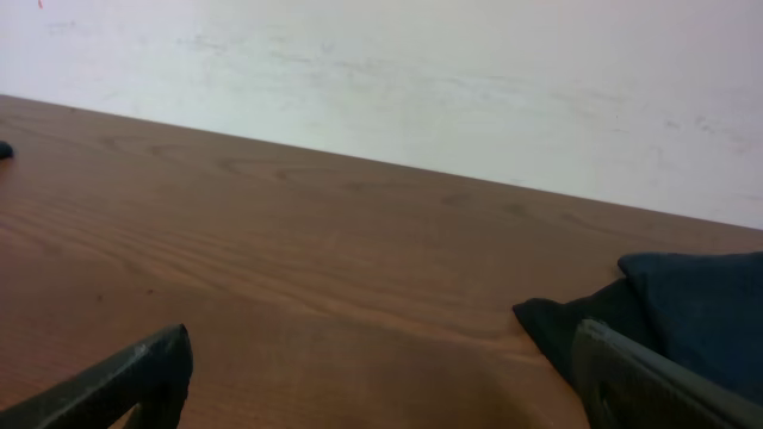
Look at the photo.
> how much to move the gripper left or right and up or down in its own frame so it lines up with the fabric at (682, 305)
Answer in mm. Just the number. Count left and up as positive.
-276, -150
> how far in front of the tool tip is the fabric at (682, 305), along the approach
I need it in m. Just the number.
0.213
